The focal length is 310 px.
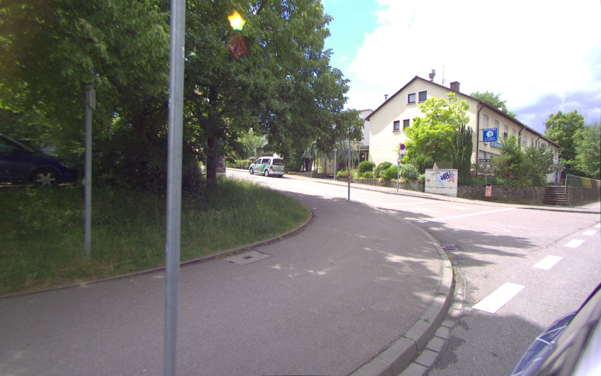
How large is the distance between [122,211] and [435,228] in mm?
8534

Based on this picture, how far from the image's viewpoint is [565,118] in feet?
182

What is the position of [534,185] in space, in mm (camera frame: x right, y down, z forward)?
(16812, 104, 21960)

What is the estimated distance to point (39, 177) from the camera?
8781 millimetres

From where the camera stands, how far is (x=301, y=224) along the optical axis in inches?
318

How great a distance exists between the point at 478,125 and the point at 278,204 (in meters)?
21.6

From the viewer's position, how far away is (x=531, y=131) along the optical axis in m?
36.6

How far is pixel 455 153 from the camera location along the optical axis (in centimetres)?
2134

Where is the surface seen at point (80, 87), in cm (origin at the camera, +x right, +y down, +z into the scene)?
(-333, -144, 480)

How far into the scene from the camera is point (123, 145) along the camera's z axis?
857 centimetres

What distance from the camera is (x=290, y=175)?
99.8 ft

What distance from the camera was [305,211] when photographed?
981 cm

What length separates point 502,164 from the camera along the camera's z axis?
20.8m

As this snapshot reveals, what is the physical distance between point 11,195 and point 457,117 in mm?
25409

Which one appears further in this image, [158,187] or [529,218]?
[529,218]

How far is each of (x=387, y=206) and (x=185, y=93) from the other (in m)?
12.5

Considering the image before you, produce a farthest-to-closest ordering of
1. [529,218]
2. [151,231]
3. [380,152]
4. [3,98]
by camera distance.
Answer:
[380,152], [529,218], [3,98], [151,231]

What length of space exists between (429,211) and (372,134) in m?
19.6

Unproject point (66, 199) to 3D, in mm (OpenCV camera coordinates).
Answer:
(-5149, 331, 6965)

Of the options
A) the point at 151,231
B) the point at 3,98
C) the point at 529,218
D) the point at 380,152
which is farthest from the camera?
the point at 380,152

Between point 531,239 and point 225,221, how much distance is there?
316 inches

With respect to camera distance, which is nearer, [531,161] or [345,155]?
[531,161]

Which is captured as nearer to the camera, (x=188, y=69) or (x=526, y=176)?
(x=188, y=69)
